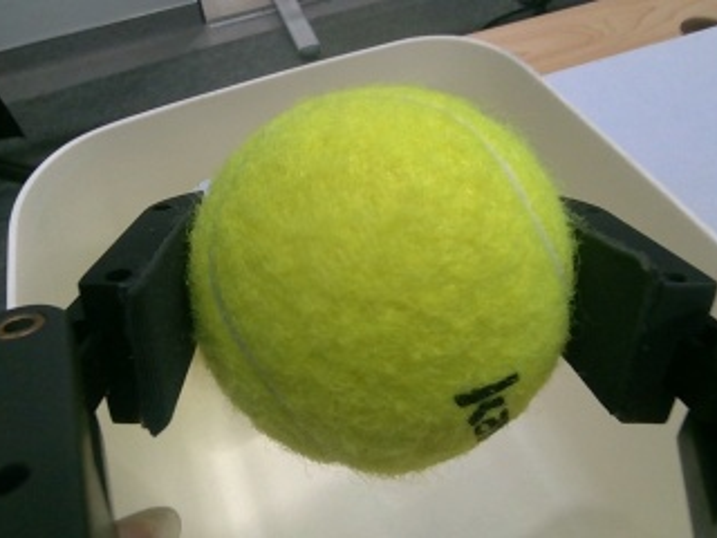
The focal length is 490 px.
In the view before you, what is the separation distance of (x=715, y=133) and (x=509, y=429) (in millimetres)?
288

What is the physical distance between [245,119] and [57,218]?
0.246 ft

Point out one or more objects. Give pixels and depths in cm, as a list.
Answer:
- tennis ball [379,274]: 6.9 cm

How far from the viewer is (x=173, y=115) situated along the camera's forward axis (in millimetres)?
169

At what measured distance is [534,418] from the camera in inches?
9.64

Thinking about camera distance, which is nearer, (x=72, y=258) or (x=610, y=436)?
(x=72, y=258)

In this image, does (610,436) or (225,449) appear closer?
(610,436)

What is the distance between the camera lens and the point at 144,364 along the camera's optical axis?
7.6 cm

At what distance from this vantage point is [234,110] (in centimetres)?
17.9

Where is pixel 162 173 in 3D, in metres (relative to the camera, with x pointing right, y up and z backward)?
(-0.075, 0.036, -0.182)

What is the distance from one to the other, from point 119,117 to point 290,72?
4.516ft

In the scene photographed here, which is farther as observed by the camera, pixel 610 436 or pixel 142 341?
pixel 610 436

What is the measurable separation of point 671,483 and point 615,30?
0.442 metres

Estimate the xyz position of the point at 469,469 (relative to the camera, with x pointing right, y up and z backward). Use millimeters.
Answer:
(53, -96, -234)

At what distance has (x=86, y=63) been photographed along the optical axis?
1.460m

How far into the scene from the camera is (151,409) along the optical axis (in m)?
0.079

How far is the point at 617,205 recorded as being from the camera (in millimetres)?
159

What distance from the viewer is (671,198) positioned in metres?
0.142
